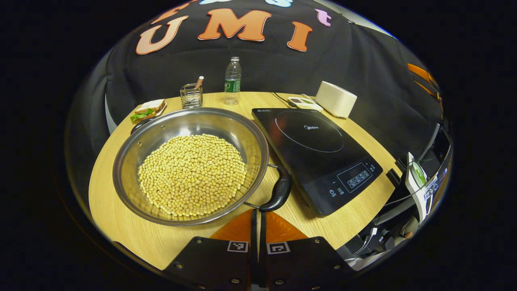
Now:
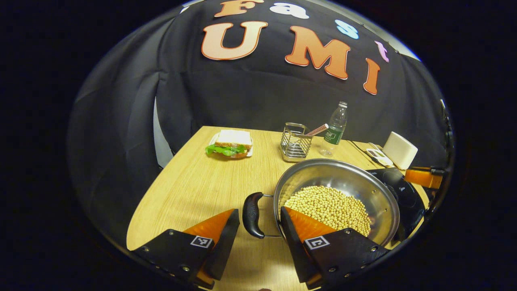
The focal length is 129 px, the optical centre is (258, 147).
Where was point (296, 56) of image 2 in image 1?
[208, 33]
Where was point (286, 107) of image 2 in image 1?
[203, 75]
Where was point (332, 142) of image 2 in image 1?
[229, 90]
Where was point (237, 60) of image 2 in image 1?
[160, 50]
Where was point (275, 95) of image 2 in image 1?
[192, 67]
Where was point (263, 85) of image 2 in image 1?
[181, 62]
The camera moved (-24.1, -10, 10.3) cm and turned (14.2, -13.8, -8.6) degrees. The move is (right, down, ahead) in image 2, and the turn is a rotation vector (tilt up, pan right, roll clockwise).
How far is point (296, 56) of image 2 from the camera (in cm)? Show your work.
Same point in image 1: (208, 33)
Lens distortion: too large to triangulate
Estimated depth ≈ 46.8 cm
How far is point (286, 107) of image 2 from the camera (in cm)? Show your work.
Same point in image 1: (203, 75)
Lens distortion: too large to triangulate
Estimated depth ≈ 62.5 cm
